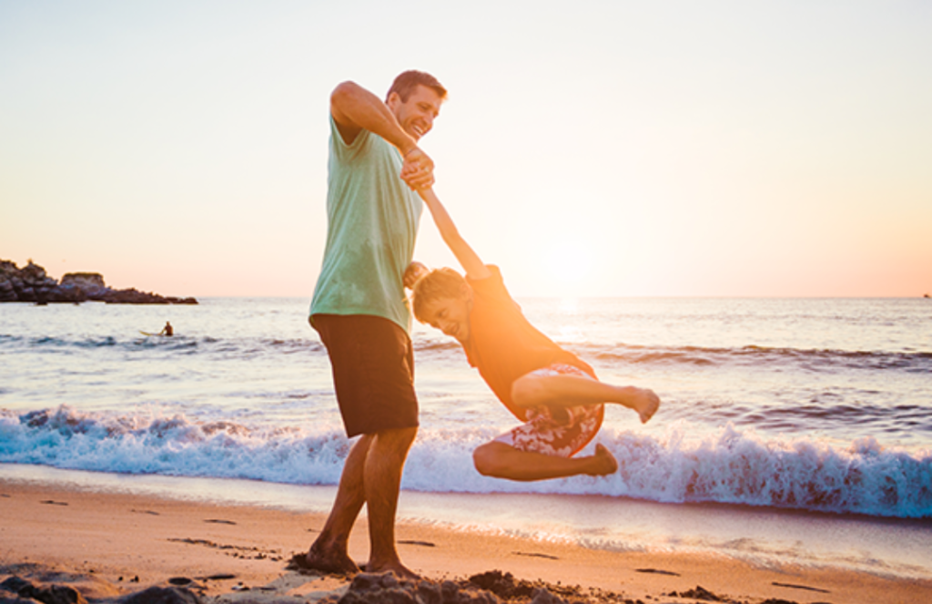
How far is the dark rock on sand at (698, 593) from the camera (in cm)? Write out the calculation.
Opposite edges: (669, 593), (722, 600)
Physical size ≈ 30.0 cm
Size in pixels = sqrt((722 - 669)^2 + (600 - 593)^2) = 53 px
Focal length ≈ 640 px
Depth = focal length * physical size / size in pixels = 640 * 30.0 / 53 = 362.3 cm
